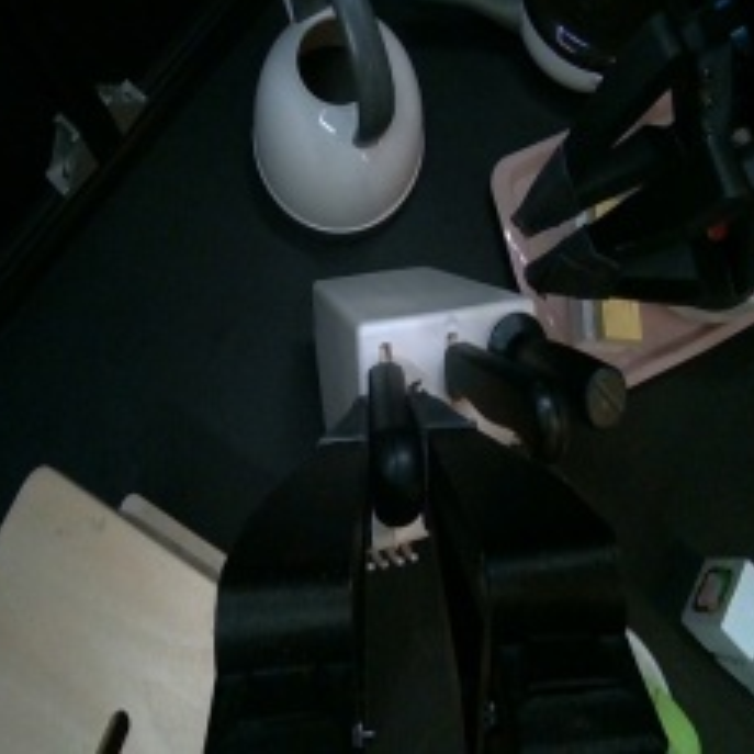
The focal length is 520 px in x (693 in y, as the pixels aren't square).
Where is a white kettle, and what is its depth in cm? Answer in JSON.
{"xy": [367, 116], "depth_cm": 29.7}
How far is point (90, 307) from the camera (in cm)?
35.2
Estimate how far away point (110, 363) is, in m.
0.34
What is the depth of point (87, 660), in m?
0.19
